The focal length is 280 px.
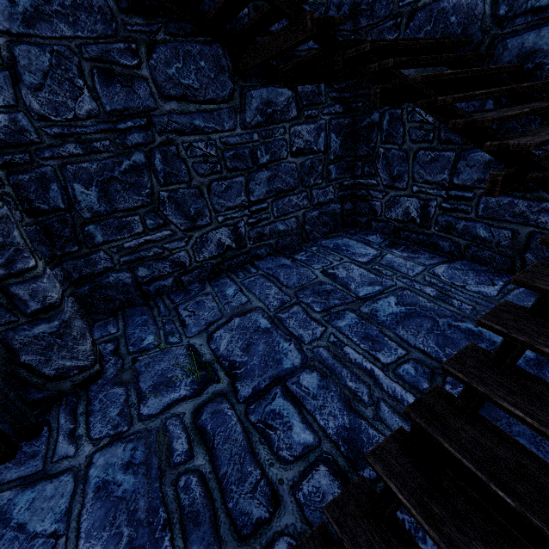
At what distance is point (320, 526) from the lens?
5.83 feet

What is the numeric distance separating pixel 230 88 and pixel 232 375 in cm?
437

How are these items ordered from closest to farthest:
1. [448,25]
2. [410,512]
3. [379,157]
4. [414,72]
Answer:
[410,512] → [448,25] → [414,72] → [379,157]

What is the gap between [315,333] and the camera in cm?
372

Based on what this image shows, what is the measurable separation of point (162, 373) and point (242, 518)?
6.29ft

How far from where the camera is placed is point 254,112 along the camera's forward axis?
4754mm

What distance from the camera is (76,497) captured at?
236cm

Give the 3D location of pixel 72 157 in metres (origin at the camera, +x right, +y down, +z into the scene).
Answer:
(-2.78, -1.61, 3.80)

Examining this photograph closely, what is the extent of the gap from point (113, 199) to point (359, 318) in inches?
161

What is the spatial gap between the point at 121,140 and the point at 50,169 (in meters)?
1.01

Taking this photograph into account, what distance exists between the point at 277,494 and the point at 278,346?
1.63 m

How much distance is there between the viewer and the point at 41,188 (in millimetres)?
3743

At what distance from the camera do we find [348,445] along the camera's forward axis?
7.97 feet

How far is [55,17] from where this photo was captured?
3260 mm

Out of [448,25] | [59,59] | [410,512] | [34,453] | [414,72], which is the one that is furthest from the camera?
[414,72]

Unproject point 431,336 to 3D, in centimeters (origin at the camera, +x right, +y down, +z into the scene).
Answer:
(194, 77, 339)

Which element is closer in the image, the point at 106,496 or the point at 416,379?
the point at 106,496

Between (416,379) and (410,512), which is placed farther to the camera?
(416,379)

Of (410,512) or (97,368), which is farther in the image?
(97,368)

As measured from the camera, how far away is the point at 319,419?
2.67 metres

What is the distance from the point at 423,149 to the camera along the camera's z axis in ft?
15.6

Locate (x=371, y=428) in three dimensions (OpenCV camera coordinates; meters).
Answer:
(0.89, 1.41, 2.53)

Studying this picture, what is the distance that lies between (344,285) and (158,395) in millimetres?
3157
